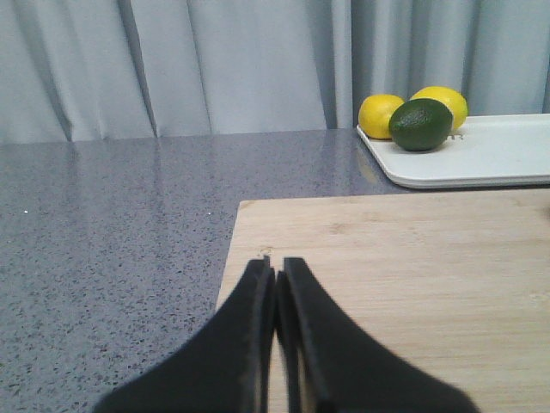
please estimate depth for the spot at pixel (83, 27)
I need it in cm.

approximately 61.5 cm

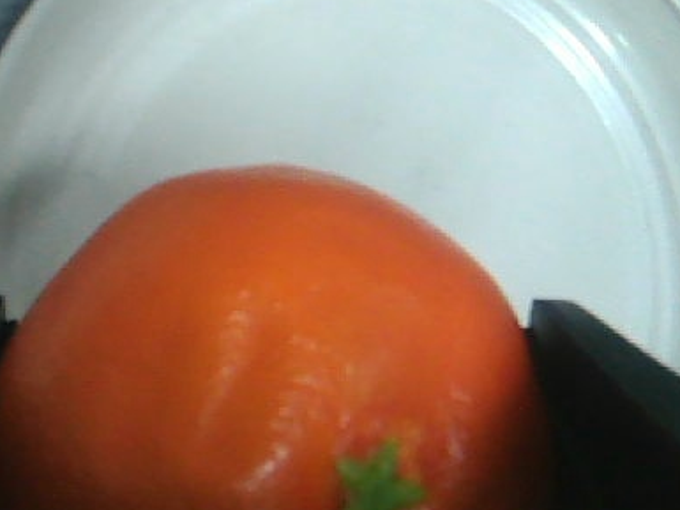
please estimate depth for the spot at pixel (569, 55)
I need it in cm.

approximately 23.7 cm

